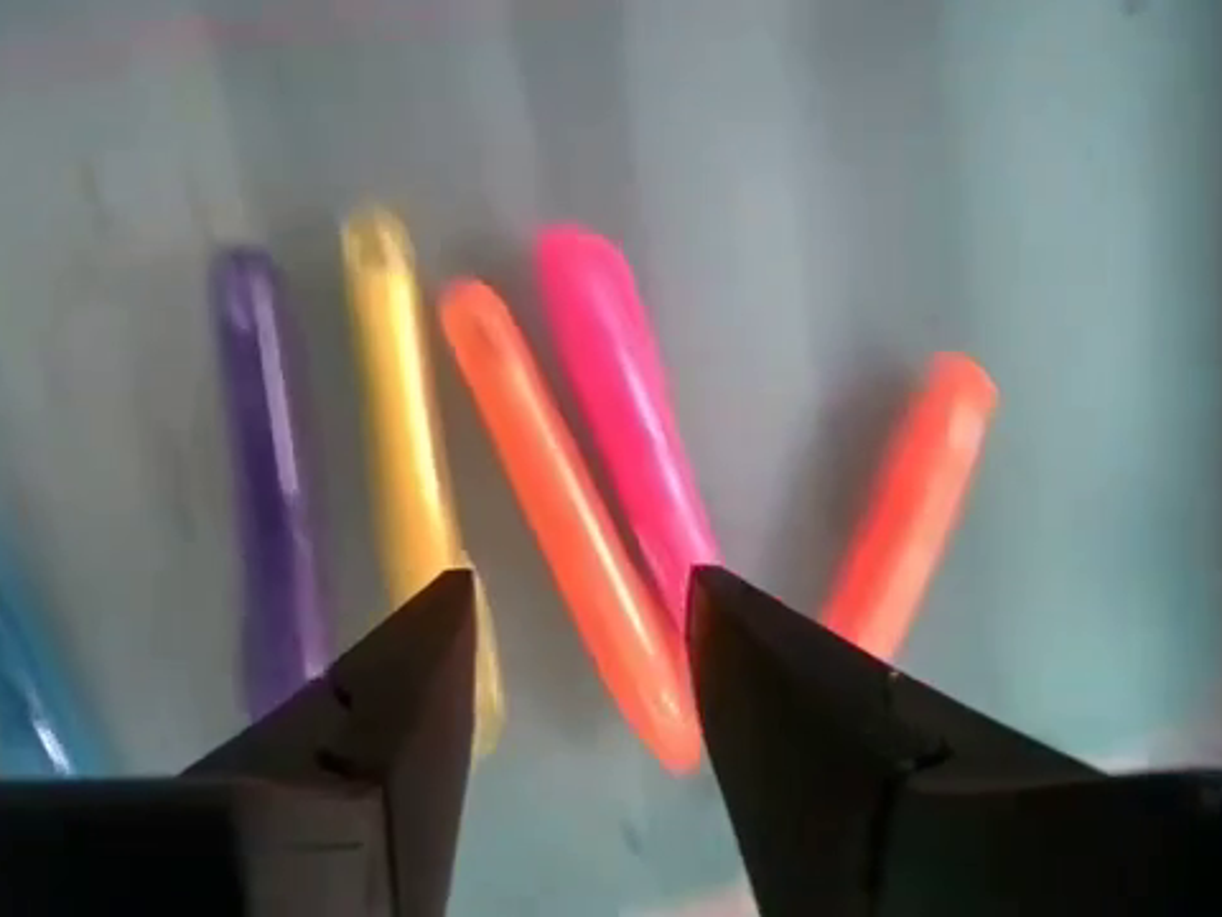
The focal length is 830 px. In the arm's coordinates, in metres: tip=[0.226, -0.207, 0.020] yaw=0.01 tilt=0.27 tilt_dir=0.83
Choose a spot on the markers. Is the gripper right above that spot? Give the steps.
Markers: at (561, 520)
Spot straight below the gripper: (556, 552)
Gap right in the picture: about 0.001 m
Gap up in the picture: about 0.005 m
Picture right, in the arm's axes = (cos(yaw), sin(yaw)) = (cos(0.01), sin(0.01)) = (1.000, 0.010)
Picture up, in the arm's axes = (-sin(yaw), cos(yaw)) = (-0.010, 1.000)
Move = gap right * picture right + gap up * picture up = 0.001 * (1.000, 0.010) + 0.005 * (-0.010, 1.000) = (0.001, 0.005) m
Target = tip + move = (0.226, -0.207) + (0.001, 0.005) = (0.227, -0.202) m
Distance to move = sqrt(0.001^2 + 0.005^2) = 0.005 m
Lined up (within 0.02 m)? 0.005 < 0.02, so yes
